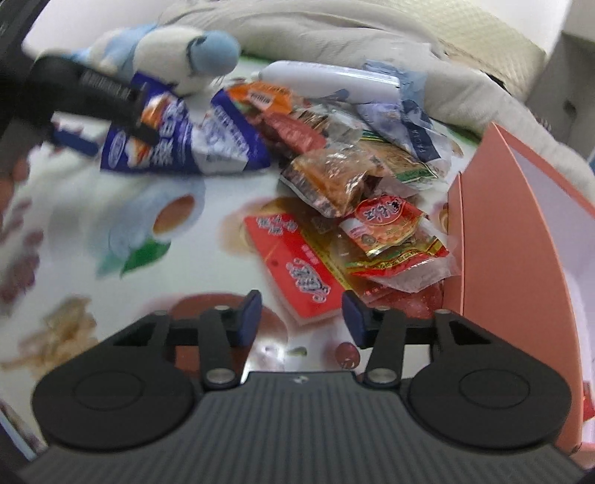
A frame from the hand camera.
1. am i right that the flat red sachet at column 294, row 260 is further from camera than the open salmon-pink box at column 521, row 238
Write 1 for yes and 0 for no.
1
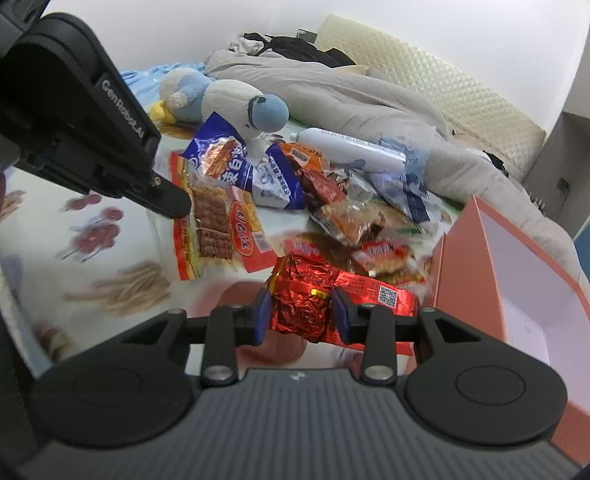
2. am i right that pixel column 189, row 18 is further from camera than the crinkled red foil snack pack at column 306, row 301
Write 1 for yes and 0 for no.
1
